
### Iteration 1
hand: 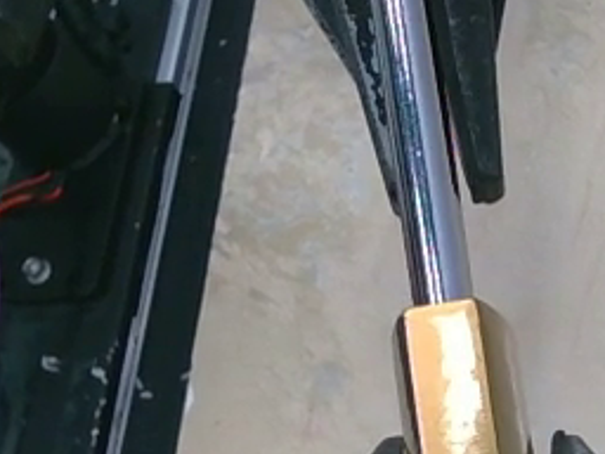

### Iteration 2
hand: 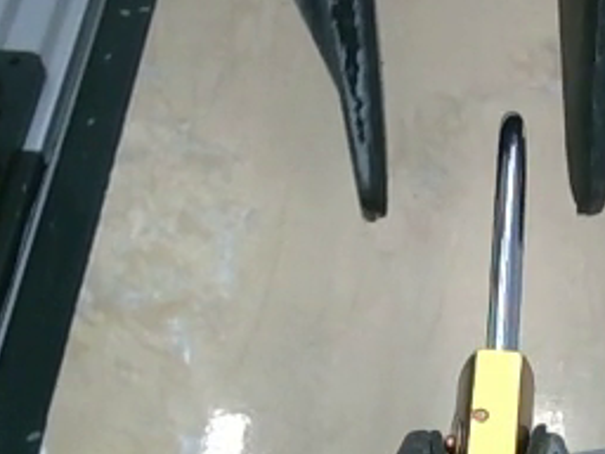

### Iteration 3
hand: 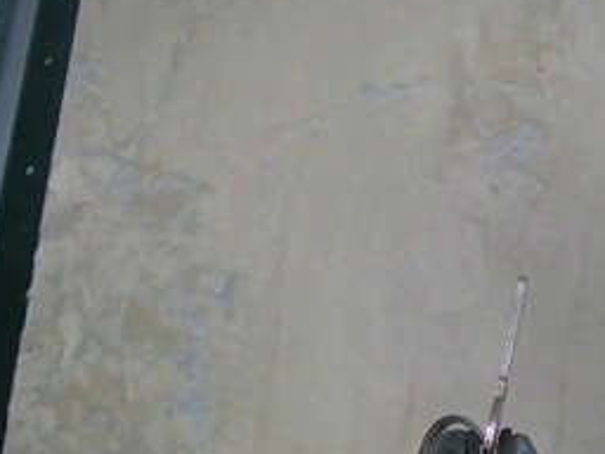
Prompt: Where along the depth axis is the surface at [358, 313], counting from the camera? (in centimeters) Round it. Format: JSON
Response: {"answer_cm": 28}

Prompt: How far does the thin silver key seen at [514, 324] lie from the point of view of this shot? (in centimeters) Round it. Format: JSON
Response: {"answer_cm": 25}

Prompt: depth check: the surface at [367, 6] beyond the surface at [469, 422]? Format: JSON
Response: {"answer": true}

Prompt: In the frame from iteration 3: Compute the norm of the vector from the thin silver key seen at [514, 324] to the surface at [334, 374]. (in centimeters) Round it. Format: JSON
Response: {"answer_cm": 6}

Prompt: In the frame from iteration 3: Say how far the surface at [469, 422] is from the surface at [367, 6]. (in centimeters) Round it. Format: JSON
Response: {"answer_cm": 16}

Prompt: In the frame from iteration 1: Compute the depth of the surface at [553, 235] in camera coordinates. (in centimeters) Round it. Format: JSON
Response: {"answer_cm": 41}

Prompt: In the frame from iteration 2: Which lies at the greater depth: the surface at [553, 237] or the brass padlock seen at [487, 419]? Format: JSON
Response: {"answer": "surface at [553, 237]"}

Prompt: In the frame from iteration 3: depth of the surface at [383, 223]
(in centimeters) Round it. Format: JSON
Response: {"answer_cm": 29}

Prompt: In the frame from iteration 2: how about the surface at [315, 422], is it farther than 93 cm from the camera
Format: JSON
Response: {"answer": false}

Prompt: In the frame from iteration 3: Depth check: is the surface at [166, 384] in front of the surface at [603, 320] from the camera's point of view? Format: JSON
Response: {"answer": false}

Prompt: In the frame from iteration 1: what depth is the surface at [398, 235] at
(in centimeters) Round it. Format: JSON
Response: {"answer_cm": 44}

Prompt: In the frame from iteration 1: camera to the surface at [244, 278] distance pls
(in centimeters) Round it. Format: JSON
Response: {"answer_cm": 47}

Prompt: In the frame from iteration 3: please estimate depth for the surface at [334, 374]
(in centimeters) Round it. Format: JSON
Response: {"answer_cm": 28}

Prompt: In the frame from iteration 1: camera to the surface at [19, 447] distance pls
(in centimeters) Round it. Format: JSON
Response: {"answer_cm": 47}

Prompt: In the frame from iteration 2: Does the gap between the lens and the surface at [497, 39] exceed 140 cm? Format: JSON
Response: {"answer": false}

